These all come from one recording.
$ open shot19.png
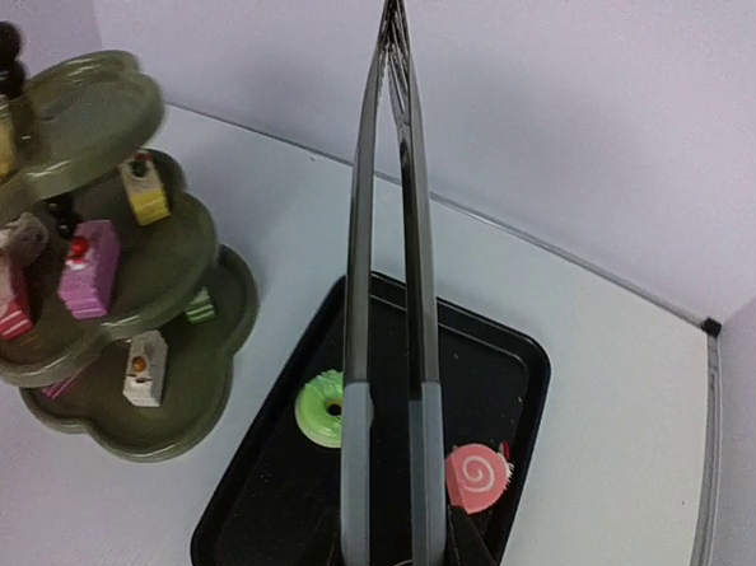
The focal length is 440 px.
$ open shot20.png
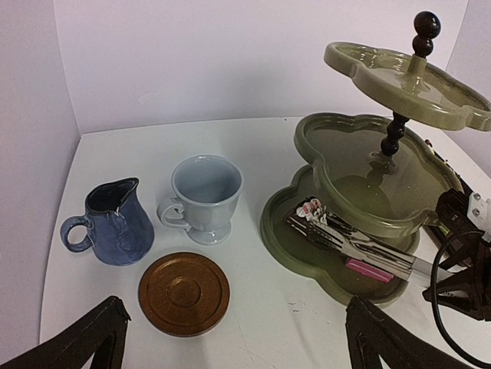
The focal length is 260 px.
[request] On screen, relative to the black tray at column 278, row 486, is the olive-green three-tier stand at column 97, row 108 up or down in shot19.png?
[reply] up
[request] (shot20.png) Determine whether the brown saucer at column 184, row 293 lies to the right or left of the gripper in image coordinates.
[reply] left
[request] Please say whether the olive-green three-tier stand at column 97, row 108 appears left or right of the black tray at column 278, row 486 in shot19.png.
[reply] left
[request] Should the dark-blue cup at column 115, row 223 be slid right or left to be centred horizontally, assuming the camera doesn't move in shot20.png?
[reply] right
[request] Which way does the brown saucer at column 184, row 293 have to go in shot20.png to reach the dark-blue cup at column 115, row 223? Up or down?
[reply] up
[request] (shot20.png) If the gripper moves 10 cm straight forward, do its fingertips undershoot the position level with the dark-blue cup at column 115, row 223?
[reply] yes
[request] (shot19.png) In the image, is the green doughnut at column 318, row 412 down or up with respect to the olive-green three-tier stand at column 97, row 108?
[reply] down
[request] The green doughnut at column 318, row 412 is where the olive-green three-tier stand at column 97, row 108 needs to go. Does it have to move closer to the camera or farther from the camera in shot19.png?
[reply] farther
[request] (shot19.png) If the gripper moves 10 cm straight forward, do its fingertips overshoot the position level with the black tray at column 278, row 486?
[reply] no
